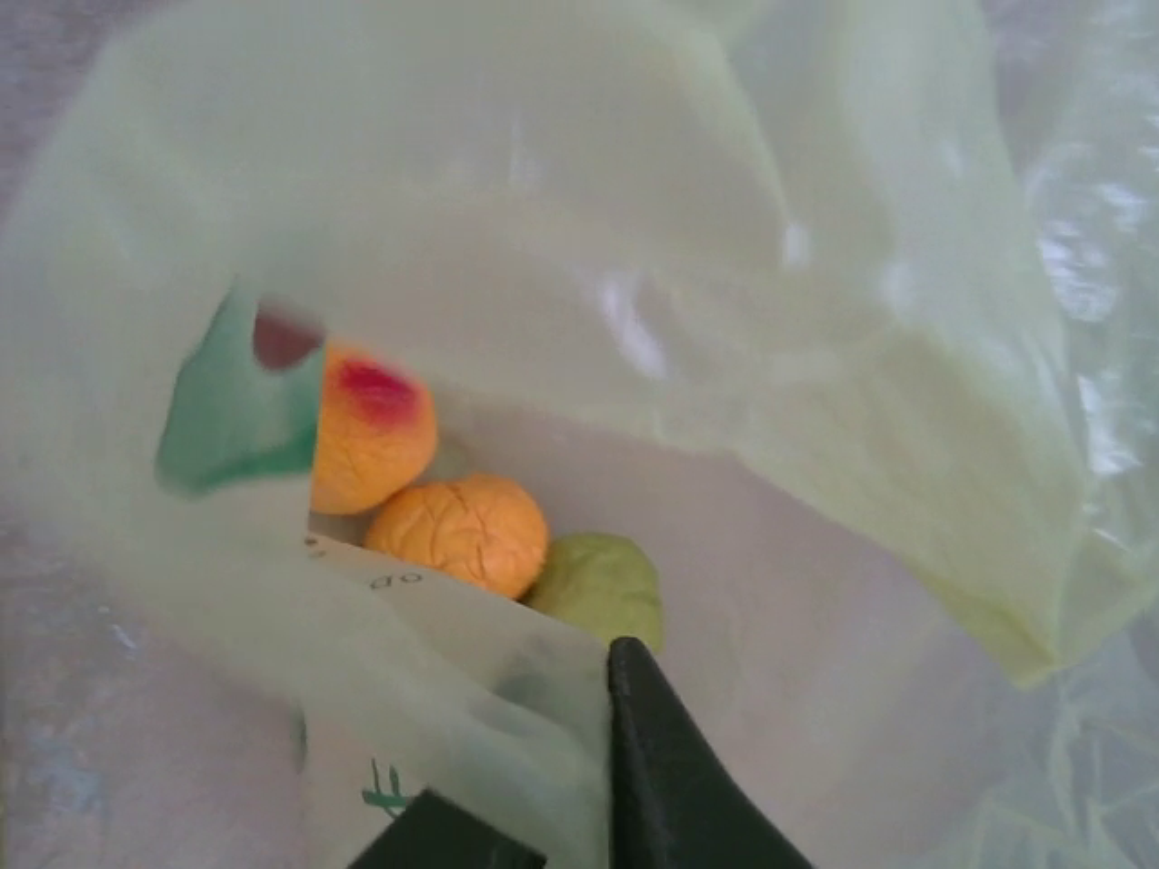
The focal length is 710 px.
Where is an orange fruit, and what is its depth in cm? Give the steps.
Location: (477, 529)
Opposite edges: (393, 498), (545, 551)
Span in pixels = sqrt((545 - 393)^2 + (551 - 498)^2) = 161 px
Actual span: about 6.2 cm
Distance from the camera = focal length * actual span / span in pixels = 710 * 6.2 / 161 = 27.3 cm
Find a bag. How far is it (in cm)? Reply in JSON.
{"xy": [714, 261], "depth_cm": 38.5}
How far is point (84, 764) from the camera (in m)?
0.217
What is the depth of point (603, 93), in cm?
38.5
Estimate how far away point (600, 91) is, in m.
0.385
